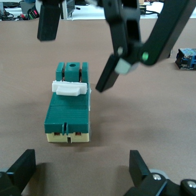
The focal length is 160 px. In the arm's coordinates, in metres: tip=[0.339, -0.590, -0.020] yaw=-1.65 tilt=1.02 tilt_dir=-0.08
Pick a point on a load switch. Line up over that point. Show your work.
Load switch: at (69, 110)
Where the gripper would land: (82, 159)
Error right in the image ~ -0.014 m
Error up in the image ~ 0.032 m
Image right, in the arm's axes = (cos(yaw), sin(yaw)) = (cos(-1.65), sin(-1.65)) = (-0.079, -0.997)
Image up, in the arm's axes = (-sin(yaw), cos(yaw)) = (0.997, -0.079)
Move = error right * image right + error up * image up = -0.014 * (-0.079, -0.997) + 0.032 * (0.997, -0.079) = (0.033, 0.011) m
Target = tip + move = (0.339, -0.590) + (0.033, 0.011) = (0.372, -0.579) m
Length of the move = sqrt(0.033**2 + 0.011**2) = 0.035 m
Lined up before the move (within 0.02 m)? 0.035 >= 0.02, so no
